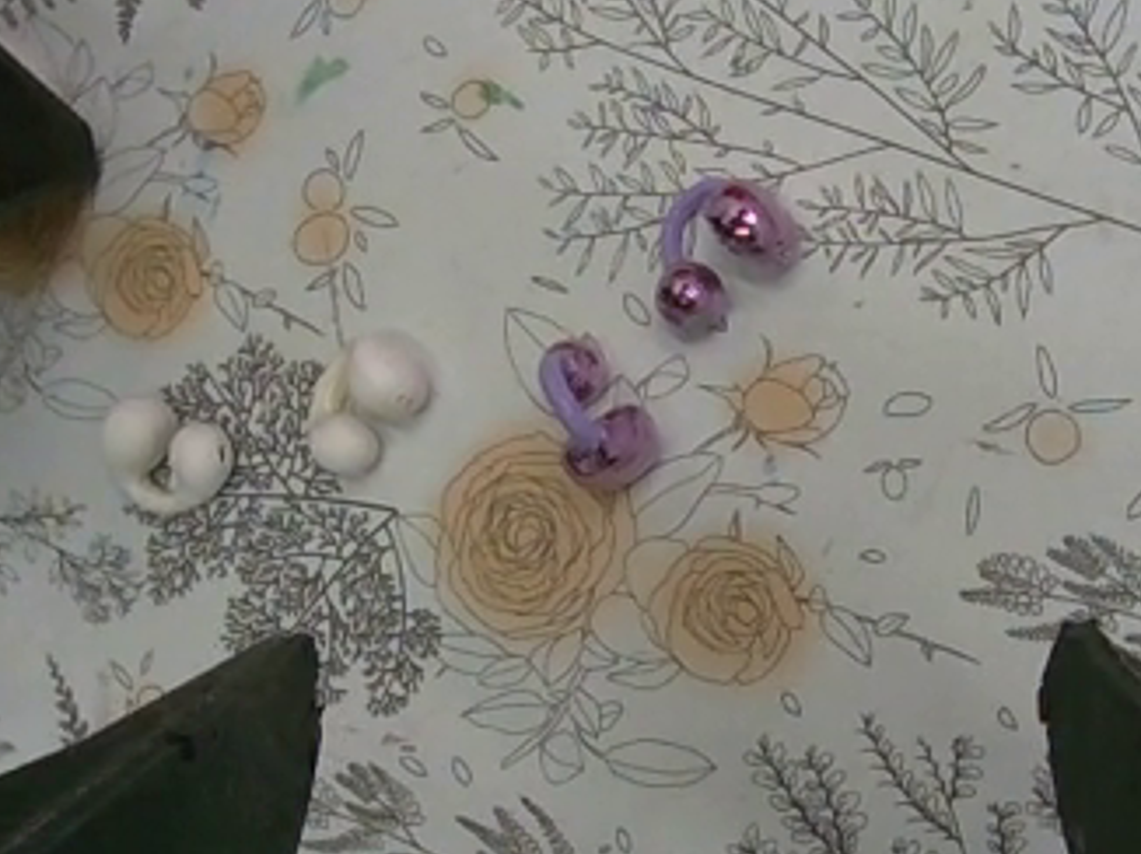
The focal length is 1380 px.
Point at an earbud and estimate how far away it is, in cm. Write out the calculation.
Location: (145, 442)
Opposite edges: (104, 431), (220, 488)
Size in pixels = sqrt((220 - 104)**2 + (488 - 431)**2) = 129 px
True size ~ 2.7 cm
Distance from the camera = focal length * true size / size in pixels = 1380 * 2.7 / 129 = 28.9 cm
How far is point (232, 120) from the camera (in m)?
0.29
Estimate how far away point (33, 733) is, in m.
0.29
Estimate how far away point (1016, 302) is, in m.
0.24
